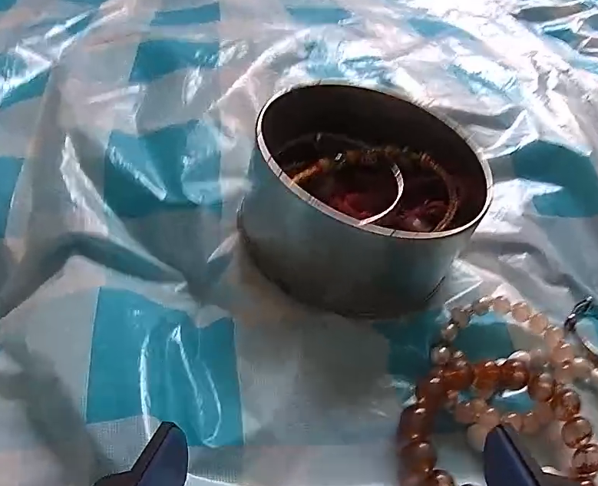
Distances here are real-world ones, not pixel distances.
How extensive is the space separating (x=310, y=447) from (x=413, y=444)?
3.3 cm

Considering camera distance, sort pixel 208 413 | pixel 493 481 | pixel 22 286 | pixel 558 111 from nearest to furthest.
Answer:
pixel 493 481 < pixel 208 413 < pixel 22 286 < pixel 558 111

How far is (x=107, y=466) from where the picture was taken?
103 millimetres

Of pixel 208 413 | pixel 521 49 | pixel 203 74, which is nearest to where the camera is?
pixel 208 413

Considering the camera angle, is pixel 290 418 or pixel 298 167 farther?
pixel 298 167

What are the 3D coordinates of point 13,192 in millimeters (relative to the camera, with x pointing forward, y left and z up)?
(197, 137, 28)

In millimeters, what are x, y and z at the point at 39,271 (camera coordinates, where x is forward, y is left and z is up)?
(175, 107, -9)

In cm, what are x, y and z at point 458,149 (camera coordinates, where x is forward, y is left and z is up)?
(20.6, -7.2, 4.4)

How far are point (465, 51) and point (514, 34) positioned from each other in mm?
77

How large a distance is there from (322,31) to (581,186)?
21.3 cm

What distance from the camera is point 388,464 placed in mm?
135

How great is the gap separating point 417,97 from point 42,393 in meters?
0.262

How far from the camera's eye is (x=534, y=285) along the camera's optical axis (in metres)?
0.206

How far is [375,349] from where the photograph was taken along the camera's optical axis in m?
0.168

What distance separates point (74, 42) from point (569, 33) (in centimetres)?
56.2

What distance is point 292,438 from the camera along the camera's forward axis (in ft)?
0.449

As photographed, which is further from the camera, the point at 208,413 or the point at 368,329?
the point at 368,329

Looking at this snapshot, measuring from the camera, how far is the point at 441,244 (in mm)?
161

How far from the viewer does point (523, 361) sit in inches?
6.40

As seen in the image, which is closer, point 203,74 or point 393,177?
point 393,177

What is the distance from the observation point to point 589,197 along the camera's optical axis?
0.242 metres

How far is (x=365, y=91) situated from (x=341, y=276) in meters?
0.098

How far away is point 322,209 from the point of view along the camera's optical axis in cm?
15.4
